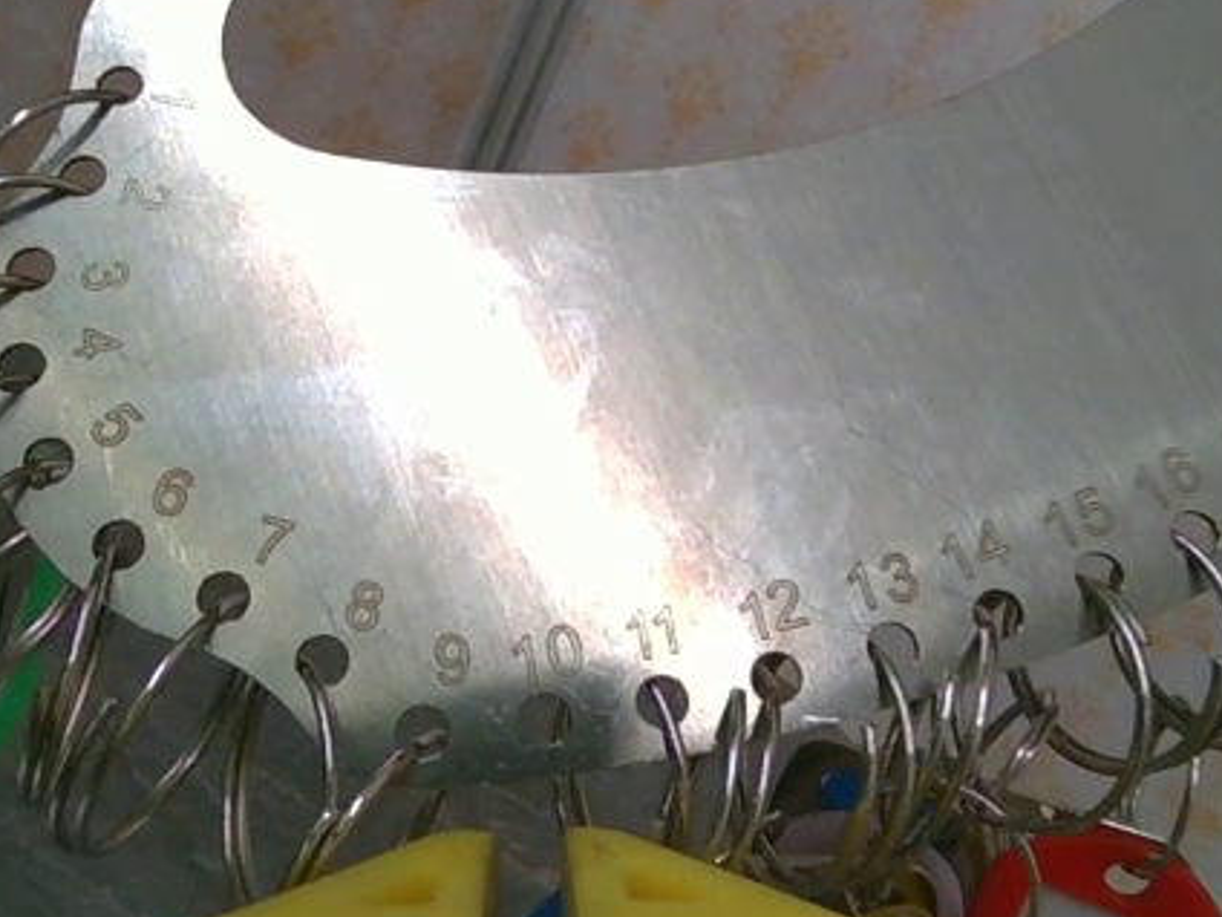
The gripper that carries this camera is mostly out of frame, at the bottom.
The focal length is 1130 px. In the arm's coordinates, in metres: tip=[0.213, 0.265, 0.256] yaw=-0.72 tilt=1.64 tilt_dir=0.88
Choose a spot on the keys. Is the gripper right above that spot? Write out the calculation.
Keys: pixel (897, 852)
Where the gripper would land: (537, 881)
Gap right in the image ≈ 0.026 m
Gap up in the image ≈ 0.002 m
Image right, in the arm's axes = (cos(yaw), sin(yaw)) = (cos(-0.72), sin(-0.72)) = (0.752, -0.659)
Image up, in the arm's axes = (-sin(yaw), cos(yaw)) = (0.659, 0.752)
Move = gap right · image right + gap up · image up = 0.026 · (0.752, -0.659) + 0.002 · (0.659, 0.752) = (0.021, -0.016) m
Goal = tip + move = (0.213, 0.265) + (0.021, -0.016) = (0.234, 0.249) m
Distance to move = √(0.021² + (-0.016)²) = 0.026 m
Lined up (within 0.02 m)? 0.026 ≥ 0.02, so no
